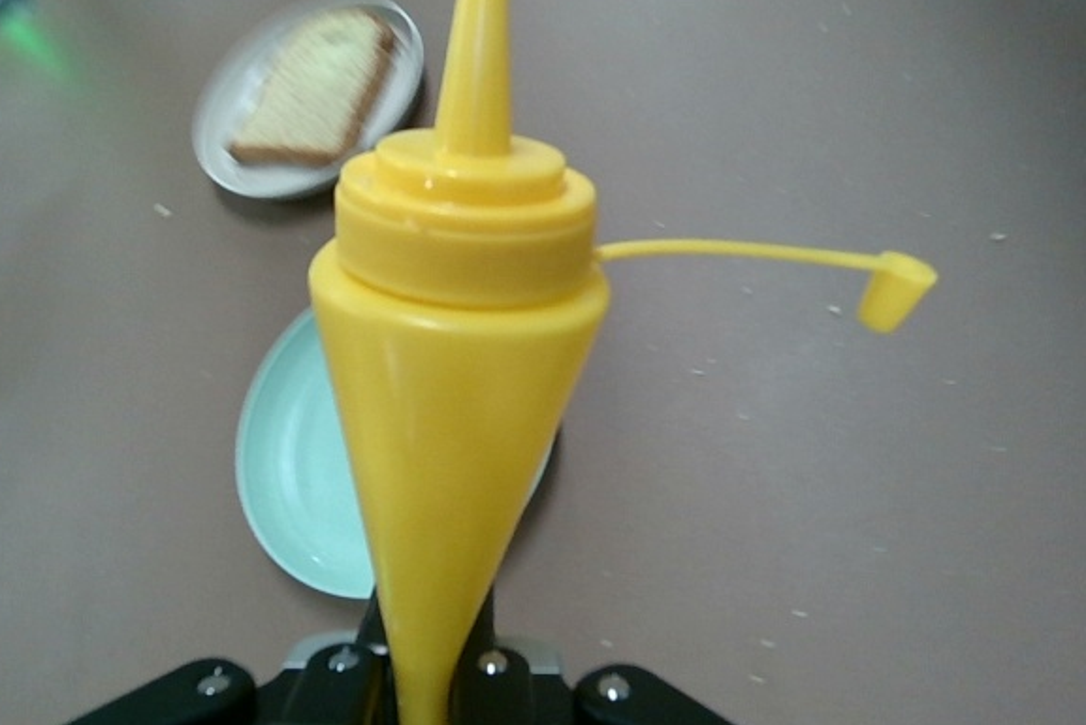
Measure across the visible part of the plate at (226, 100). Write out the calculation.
Real span ≈ 20.0 cm
Edge pixels: (211, 178), (403, 12)
Span in pixels = √((403 - 211)² + (178 - 12)²) = 254 px
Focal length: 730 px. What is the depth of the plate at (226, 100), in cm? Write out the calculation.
Distance = focal length × real span / span in pixels = 730 × 20.0 / 254 = 57.5 cm
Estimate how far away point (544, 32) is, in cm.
54.5
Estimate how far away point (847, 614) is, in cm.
32.2
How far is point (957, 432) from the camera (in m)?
0.338
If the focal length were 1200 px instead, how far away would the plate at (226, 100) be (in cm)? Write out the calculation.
Distance = focal length × real span / span in pixels = 1200 × 20.0 / 254 = 94.5 cm
